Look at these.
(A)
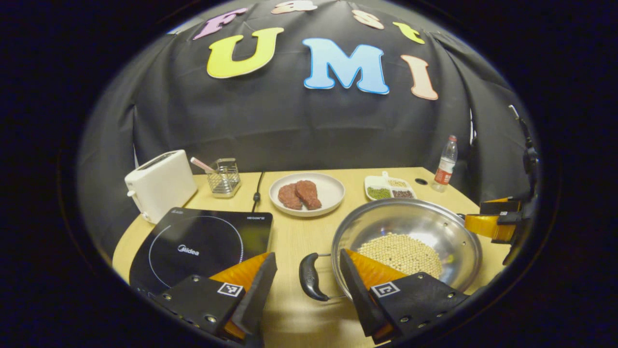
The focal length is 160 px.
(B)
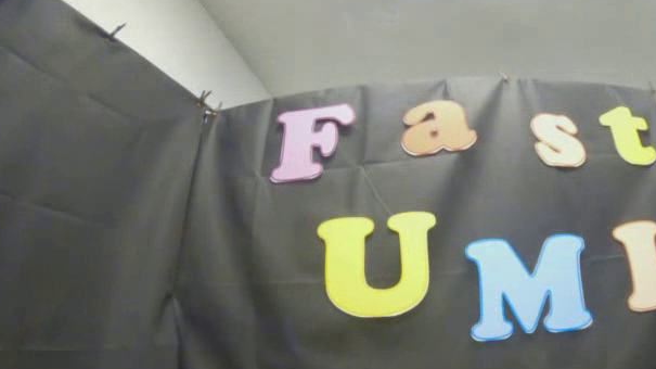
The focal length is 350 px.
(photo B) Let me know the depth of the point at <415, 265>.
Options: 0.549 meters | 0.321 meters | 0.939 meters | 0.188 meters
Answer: 0.939 meters
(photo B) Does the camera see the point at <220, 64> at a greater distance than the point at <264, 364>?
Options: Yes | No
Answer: Yes
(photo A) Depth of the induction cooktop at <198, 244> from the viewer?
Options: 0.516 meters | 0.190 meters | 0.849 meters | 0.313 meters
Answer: 0.190 meters
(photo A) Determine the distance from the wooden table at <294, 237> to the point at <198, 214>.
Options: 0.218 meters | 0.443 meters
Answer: 0.218 meters
